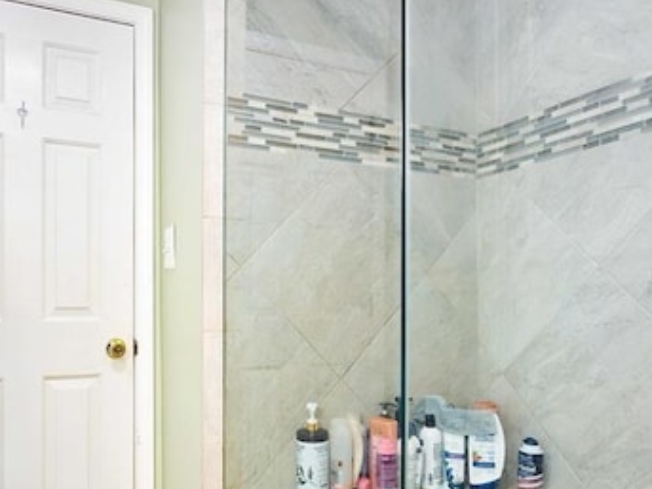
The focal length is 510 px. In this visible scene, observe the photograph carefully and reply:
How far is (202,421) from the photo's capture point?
50.0 inches

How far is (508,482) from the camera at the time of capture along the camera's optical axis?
1.08 meters

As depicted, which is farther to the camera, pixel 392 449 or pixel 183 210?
pixel 183 210

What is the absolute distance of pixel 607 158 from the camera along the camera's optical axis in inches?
45.3

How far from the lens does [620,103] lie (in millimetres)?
1144

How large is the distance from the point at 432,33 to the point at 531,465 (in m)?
0.90

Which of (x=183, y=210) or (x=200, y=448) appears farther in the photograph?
(x=183, y=210)

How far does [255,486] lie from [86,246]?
94cm

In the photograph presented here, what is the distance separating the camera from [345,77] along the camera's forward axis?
1251 mm

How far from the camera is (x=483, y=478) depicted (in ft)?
3.52

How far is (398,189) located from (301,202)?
31 cm

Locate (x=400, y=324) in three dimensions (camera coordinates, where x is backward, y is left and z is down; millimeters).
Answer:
(-977, -130, 154)

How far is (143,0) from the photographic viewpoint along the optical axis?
179 centimetres

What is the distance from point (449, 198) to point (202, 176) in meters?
0.63

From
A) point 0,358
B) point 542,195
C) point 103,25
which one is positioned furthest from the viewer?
point 103,25

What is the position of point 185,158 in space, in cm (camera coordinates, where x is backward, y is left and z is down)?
(-150, 42, -25)

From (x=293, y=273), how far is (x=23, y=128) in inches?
39.7

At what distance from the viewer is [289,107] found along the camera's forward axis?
1.32 m

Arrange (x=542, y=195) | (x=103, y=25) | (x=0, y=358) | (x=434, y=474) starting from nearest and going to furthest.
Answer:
(x=434, y=474)
(x=542, y=195)
(x=0, y=358)
(x=103, y=25)

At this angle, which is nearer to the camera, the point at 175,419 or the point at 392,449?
the point at 392,449

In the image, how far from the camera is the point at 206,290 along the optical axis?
1310 millimetres

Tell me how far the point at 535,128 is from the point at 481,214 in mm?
236

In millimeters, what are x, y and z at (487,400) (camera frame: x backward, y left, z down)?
(-1116, -331, 335)
